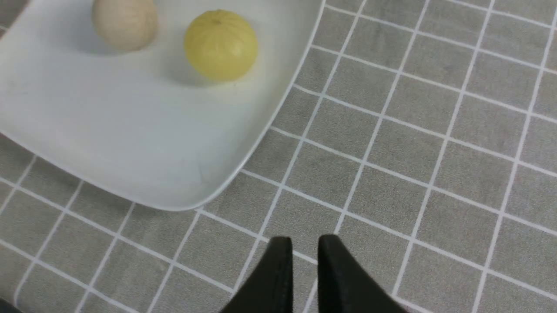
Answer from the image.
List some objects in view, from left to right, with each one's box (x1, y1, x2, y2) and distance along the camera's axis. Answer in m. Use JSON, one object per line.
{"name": "white plastic tray", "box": [0, 0, 324, 210], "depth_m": 0.313}
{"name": "beige round potato", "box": [91, 0, 158, 51], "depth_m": 0.316}
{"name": "yellow potato piece", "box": [184, 10, 258, 81], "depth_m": 0.284}

